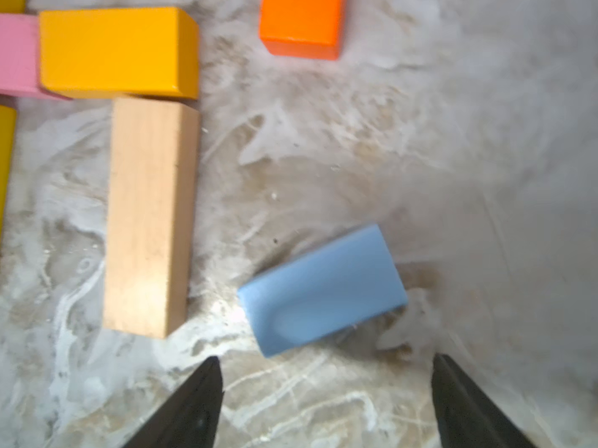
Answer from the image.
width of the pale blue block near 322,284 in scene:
3 centimetres.
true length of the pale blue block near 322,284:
6 centimetres.
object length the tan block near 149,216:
9 centimetres.
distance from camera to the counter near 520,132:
11 centimetres.
